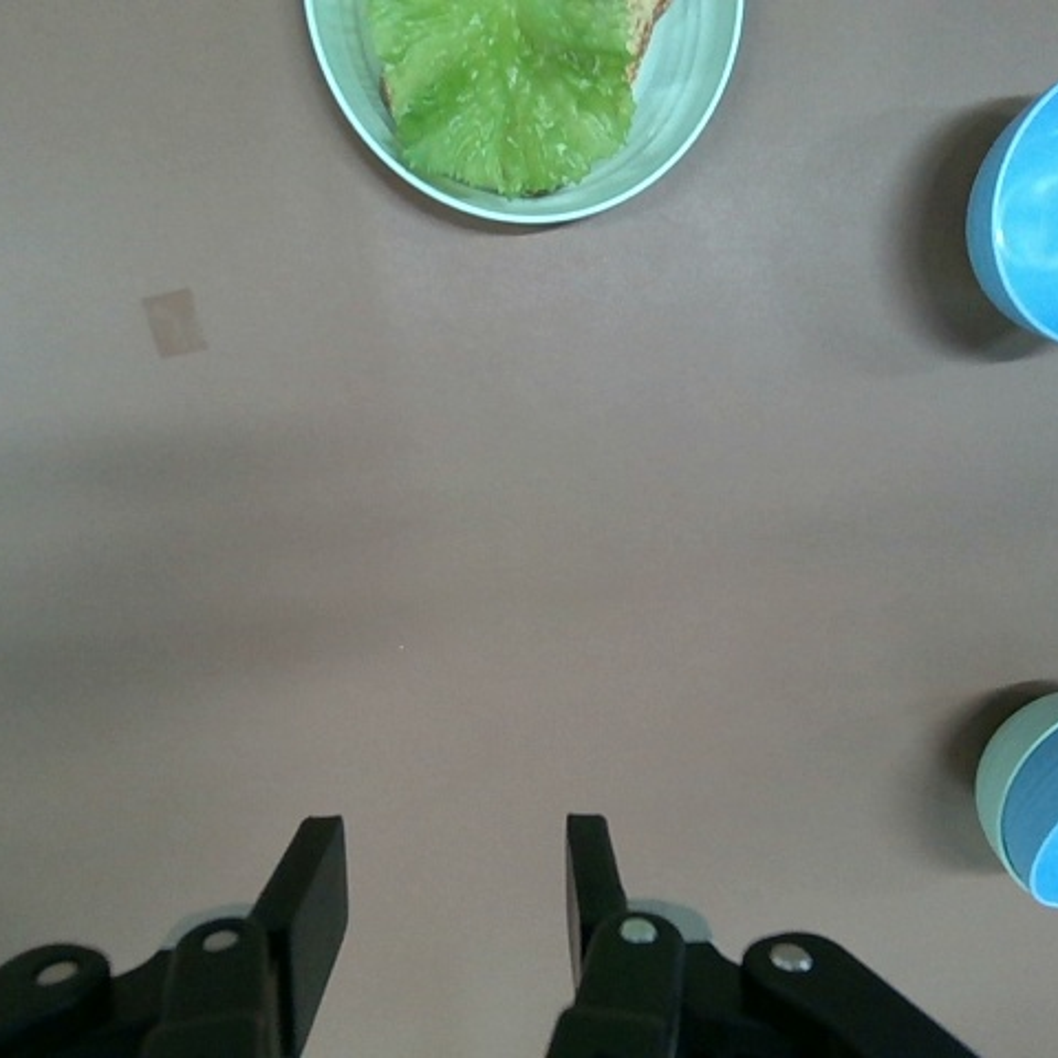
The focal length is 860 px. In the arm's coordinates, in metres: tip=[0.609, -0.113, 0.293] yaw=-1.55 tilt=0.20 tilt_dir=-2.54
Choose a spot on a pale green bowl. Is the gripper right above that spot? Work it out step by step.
Pale green bowl: pixel (686, 67)
Where the gripper would land: (425, 516)
Offset right in the picture ~ 0.133 m
Offset up in the picture ~ 0.215 m
Picture right, in the arm's axes = (cos(yaw), sin(yaw)) = (cos(-1.55), sin(-1.55)) = (0.021, -1.000)
Picture up, in the arm's axes = (-sin(yaw), cos(yaw)) = (1.000, 0.021)
Move = offset right * picture right + offset up * picture up = 0.133 * (0.021, -1.000) + 0.215 * (1.000, 0.021) = (0.218, -0.128) m
New position = tip + move = (0.609, -0.113) + (0.218, -0.128) = (0.827, -0.241) m
Distance to move = sqrt(0.218**2 + (-0.128)**2) = 0.253 m
Lined up (within 0.02 m)? 0.253 >= 0.02, so no
